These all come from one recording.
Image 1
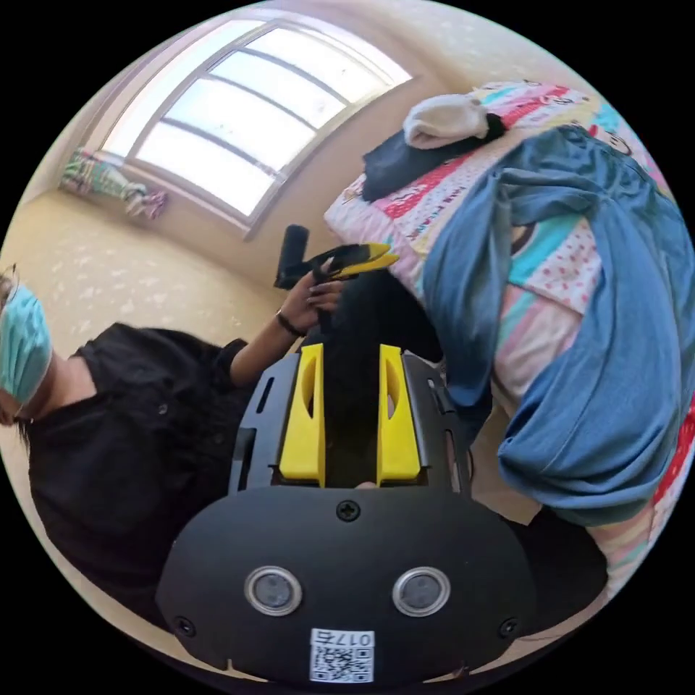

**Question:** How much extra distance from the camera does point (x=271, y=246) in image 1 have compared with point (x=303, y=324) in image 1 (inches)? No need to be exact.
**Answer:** 42 inches

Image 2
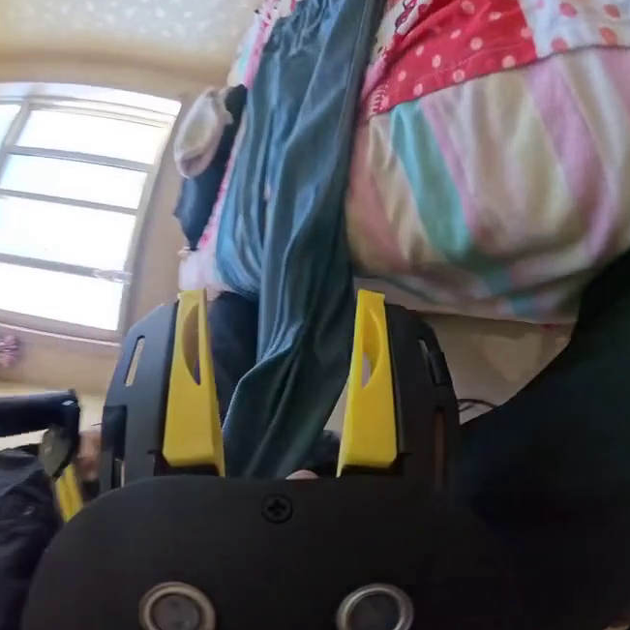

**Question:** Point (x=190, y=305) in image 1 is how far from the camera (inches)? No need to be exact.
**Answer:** 35 inches

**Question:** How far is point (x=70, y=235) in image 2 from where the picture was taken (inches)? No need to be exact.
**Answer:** 54 inches

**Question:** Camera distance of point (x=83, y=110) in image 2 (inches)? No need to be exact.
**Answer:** 49 inches

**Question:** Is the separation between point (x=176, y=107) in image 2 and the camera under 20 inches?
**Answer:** no

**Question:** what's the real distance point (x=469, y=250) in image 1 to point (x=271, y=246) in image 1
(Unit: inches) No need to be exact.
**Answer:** 62 inches

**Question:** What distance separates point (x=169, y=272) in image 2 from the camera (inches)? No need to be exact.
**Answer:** 65 inches

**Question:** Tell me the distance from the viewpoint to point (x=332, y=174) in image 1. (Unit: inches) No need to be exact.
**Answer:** 44 inches

